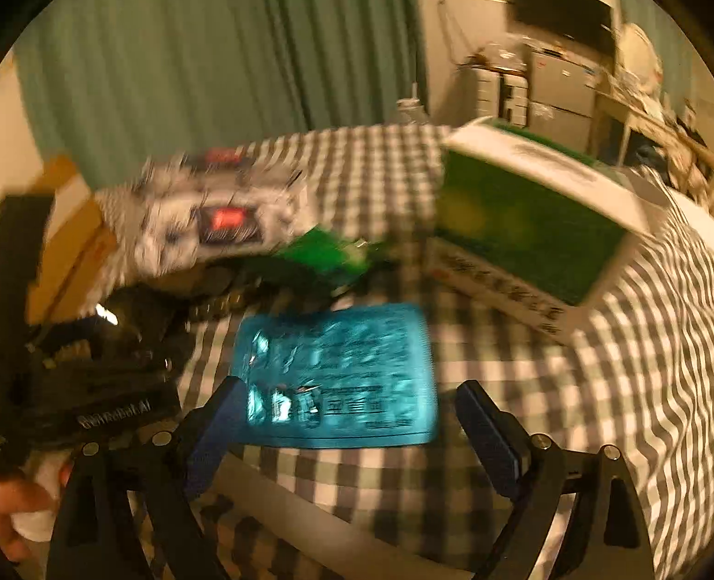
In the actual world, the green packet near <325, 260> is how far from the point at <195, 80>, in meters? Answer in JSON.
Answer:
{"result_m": 1.247}
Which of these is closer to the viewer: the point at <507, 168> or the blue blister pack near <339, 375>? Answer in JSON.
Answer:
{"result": "point at <507, 168>"}
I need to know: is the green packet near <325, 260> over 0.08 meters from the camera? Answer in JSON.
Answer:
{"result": true}
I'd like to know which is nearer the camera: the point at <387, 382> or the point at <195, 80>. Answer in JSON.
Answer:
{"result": "point at <387, 382>"}
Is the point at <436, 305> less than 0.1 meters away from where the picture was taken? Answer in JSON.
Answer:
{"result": false}
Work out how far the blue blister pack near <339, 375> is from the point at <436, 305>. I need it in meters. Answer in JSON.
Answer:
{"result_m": 0.059}
